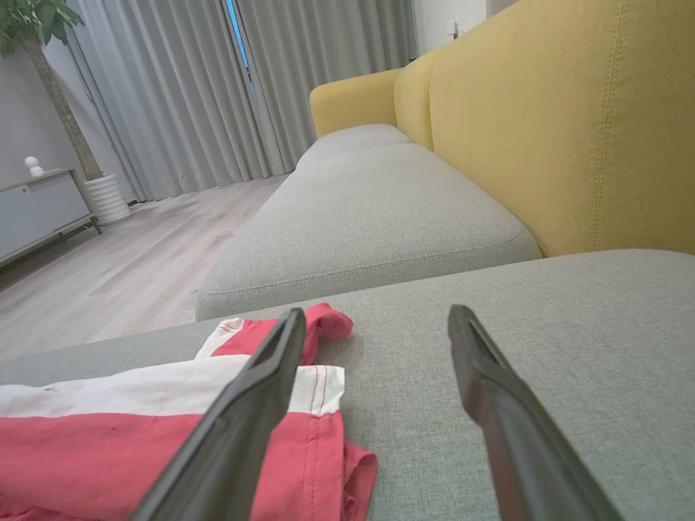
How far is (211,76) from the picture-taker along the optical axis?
3.321 meters

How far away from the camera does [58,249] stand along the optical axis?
261.8cm

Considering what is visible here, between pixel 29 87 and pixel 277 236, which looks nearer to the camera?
pixel 277 236

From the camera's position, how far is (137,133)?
138.09 inches

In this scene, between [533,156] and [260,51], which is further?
[260,51]

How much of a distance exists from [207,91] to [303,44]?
953mm

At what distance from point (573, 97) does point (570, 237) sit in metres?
0.185

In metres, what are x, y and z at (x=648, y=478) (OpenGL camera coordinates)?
(0.143, -0.103, -0.148)

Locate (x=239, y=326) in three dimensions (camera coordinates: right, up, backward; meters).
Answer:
(-0.106, -0.066, -0.356)

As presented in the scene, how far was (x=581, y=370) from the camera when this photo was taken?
215 mm

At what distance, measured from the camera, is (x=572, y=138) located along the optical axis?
1.502 feet

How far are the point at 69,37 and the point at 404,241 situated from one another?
13.276 ft

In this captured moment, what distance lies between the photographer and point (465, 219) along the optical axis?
571mm

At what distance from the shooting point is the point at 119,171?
11.674ft

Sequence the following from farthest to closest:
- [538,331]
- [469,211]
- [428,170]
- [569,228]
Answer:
1. [428,170]
2. [469,211]
3. [569,228]
4. [538,331]

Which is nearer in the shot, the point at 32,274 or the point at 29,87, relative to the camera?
the point at 32,274

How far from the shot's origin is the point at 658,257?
33.9cm

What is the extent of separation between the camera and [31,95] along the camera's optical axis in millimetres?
2771

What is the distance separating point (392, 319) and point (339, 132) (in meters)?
2.331

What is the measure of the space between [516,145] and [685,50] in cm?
26.8

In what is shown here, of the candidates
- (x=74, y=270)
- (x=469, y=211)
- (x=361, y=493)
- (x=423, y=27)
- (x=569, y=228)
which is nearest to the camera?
(x=361, y=493)

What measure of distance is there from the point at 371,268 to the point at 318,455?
14.44 inches

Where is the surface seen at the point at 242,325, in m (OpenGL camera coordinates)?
(-0.100, -0.063, -0.345)
